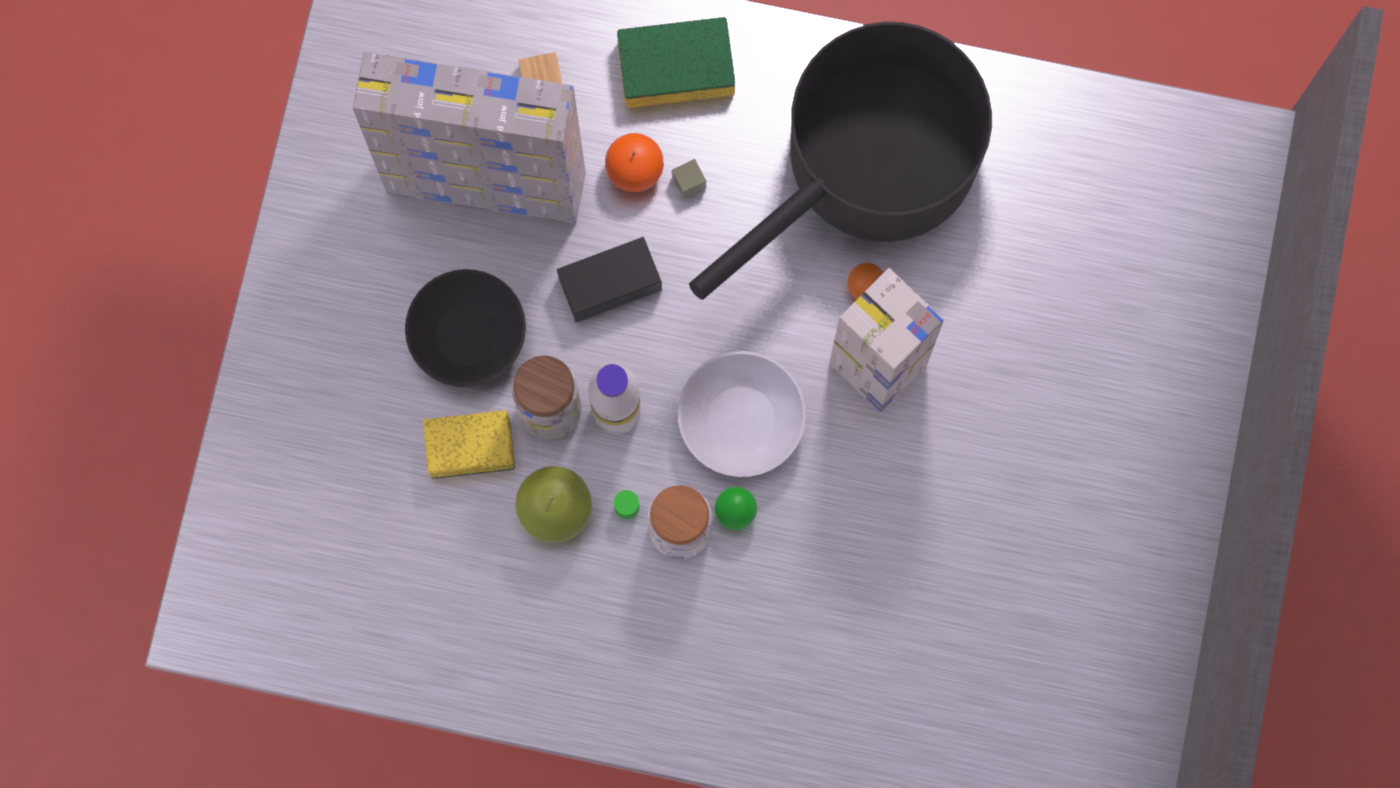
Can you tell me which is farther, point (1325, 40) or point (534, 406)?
point (1325, 40)

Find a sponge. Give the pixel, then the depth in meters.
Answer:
(676,62), 2.887 meters

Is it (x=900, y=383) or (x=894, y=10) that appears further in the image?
(x=894, y=10)

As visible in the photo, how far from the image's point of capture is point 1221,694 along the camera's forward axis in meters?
2.620

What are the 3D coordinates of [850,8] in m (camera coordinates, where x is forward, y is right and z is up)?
(3.639, 0.194, 0.497)

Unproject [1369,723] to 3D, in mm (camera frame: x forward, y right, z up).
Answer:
(3456, 819, -403)

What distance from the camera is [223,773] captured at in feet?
11.296

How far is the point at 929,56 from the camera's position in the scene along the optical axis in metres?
2.874

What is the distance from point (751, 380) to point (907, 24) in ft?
1.275

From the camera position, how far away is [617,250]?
9.339 ft

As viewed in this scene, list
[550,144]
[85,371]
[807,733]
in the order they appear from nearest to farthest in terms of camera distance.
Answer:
[550,144] < [807,733] < [85,371]

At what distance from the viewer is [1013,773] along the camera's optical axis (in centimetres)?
278.0

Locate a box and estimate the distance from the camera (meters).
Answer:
(609, 279), 2.840 meters

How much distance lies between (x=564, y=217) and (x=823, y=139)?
279 millimetres

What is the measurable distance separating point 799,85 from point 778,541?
45.5 centimetres

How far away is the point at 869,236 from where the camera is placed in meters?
2.872

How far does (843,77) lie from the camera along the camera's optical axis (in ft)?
9.576

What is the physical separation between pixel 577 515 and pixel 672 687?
0.197 m

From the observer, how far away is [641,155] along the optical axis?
284.9 centimetres
